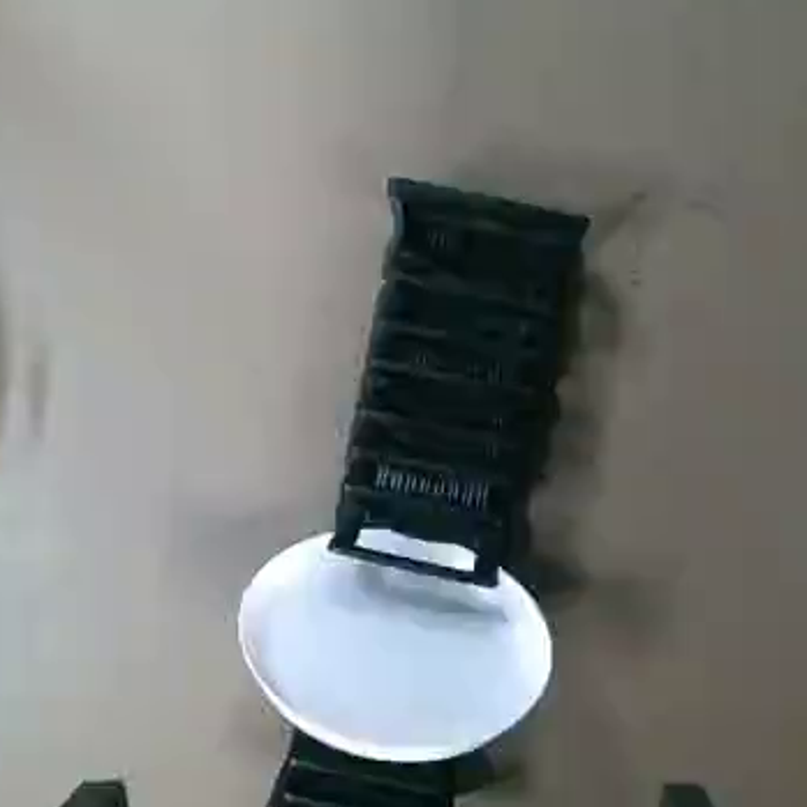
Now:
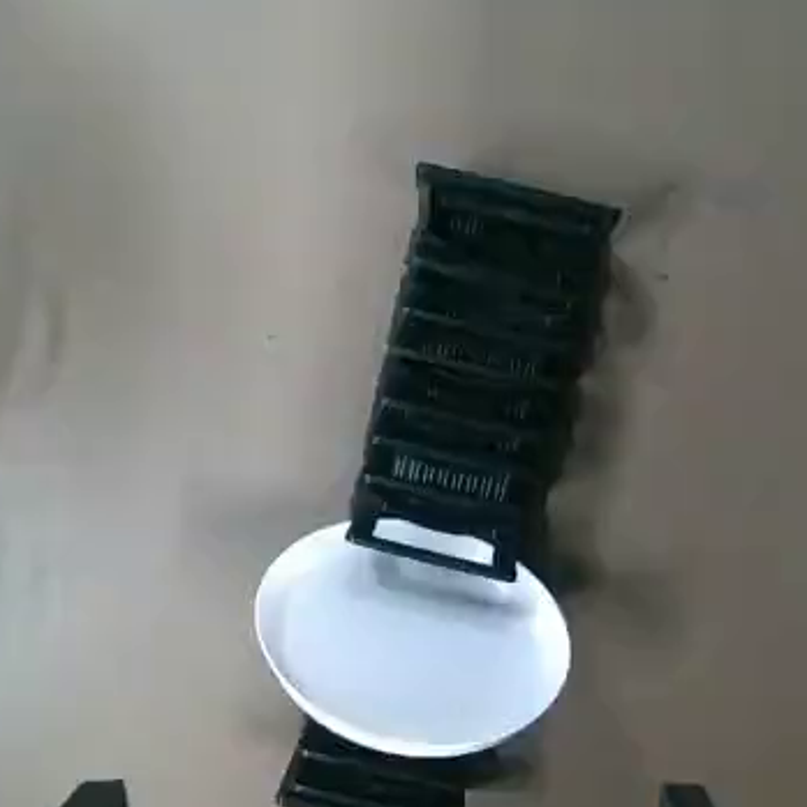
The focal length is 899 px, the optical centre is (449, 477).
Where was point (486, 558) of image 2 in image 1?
[468, 565]
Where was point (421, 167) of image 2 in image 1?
[394, 183]
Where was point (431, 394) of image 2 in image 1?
[410, 404]
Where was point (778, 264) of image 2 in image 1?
[749, 268]
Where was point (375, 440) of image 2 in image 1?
[356, 451]
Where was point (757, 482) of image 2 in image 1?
[735, 483]
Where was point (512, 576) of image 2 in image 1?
[494, 582]
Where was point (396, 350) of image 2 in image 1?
[375, 362]
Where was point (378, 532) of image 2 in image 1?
[360, 542]
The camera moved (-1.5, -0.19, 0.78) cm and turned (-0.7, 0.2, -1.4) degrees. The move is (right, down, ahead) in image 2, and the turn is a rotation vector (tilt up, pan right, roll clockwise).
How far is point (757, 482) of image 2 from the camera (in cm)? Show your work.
Match in image 1: (735, 483)
Lens distortion: small
Without the rotation = (735, 483) rotated by (0.7, -0.2, 1.4) degrees = (731, 479)
Disparity in x = 731 - 757 = -26 px
Pixels from centre = 731 - 449 = 282 px
Depth = (focal length * move right - pixels from centre * move ahead) / disparity = (899 * (-1.5) - 282 * 0.78) / (-26) = (-1348.5 - 219.96) / (-26) = -1568.46 / (-26) = 60.3 cm
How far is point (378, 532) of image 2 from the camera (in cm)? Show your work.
Match in image 1: (360, 542)
Lens distortion: small
Without the rotation = (360, 542) rotated by (0.7, -0.2, 1.4) degrees = (355, 529)
Disparity in x = 355 - 378 = -23 px
Pixels from centre = 355 - 449 = -94 px
Depth = (focal length * move right - pixels from centre * move ahead) / disparity = (899 * (-1.5) - (-94) * 0.78) / (-23) = (-1348.5 - (-73.32)) / (-23) = -1275.18 / (-23) = 55.4 cm
